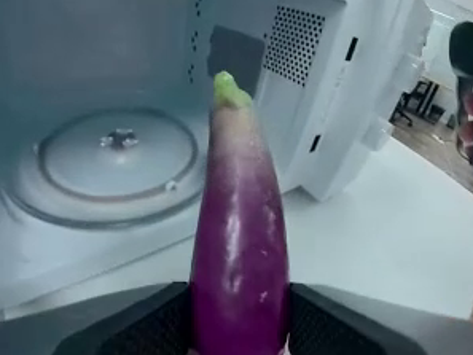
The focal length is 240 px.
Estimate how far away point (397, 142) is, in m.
0.549
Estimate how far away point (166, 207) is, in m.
0.194
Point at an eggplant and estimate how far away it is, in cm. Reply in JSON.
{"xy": [241, 253], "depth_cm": 9.2}
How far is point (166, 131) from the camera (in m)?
0.293
